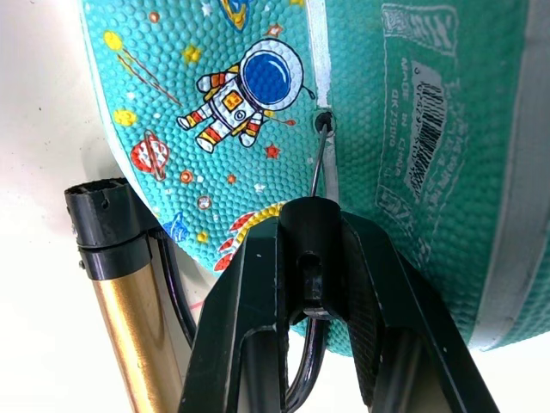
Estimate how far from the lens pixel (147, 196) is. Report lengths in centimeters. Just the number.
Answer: 10.6
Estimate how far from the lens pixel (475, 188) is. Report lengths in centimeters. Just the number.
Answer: 6.3
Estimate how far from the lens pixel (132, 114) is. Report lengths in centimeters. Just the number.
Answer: 9.7
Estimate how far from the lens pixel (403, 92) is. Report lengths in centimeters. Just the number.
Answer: 8.2
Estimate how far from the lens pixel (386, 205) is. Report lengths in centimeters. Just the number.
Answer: 9.7
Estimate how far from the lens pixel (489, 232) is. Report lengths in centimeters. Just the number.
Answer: 6.1
